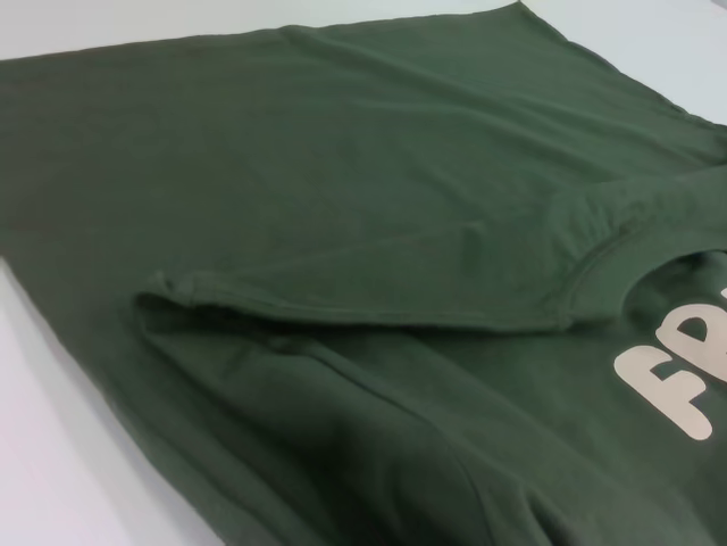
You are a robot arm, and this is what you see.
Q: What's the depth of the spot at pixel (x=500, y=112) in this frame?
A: 19.1 inches
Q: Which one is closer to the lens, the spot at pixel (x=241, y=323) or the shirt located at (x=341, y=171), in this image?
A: the spot at pixel (x=241, y=323)
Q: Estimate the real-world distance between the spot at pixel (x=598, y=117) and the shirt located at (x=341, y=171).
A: 8.9 inches
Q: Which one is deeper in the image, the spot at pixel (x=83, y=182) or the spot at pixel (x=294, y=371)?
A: the spot at pixel (x=83, y=182)
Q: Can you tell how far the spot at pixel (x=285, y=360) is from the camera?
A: 10.3 inches
